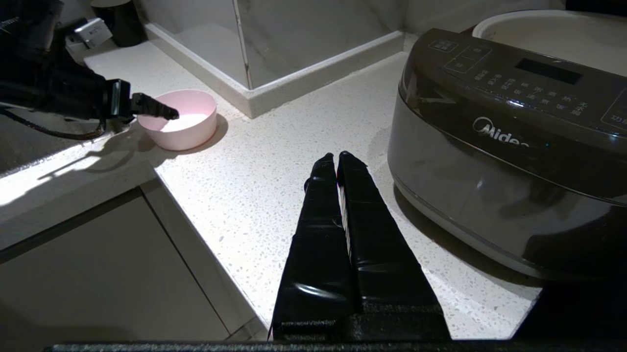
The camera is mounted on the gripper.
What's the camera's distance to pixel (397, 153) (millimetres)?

322 millimetres

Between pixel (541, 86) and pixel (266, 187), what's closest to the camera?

pixel (541, 86)

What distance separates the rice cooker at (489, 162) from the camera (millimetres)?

234 millimetres

